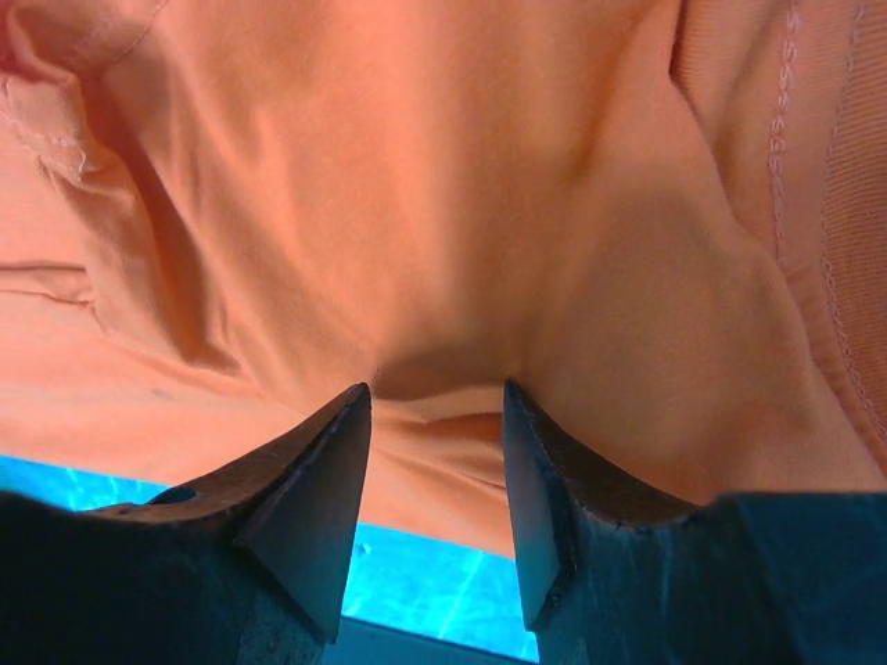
the orange cloth at x=272, y=204 side-to-side offset: left 4 centimetres
estimated depth of the orange cloth at x=272, y=204: 13 centimetres
